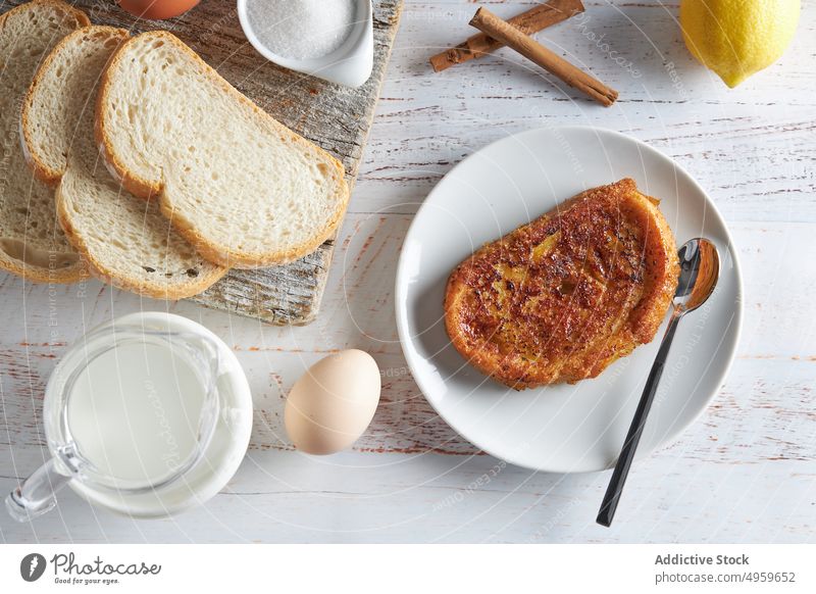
The range from the camera to the sliced white bread at [91, 188] is 0.517 m.
The range from the camera to the cinnamon stick at [543, 56] is 0.544 m.
The range from the camera to the egg on table at [333, 402] is 0.491 m.
The range from the camera to the white ceramic plate is 0.532 m.
The range from the camera to the point at [446, 477] is 0.542 m.
The range from the camera to the point at [375, 445] is 0.541 m.
The metal spoon at [683, 303] sits 0.526 m from the camera.
From the viewpoint of this photo, the point at [690, 357] is 0.531 m away.
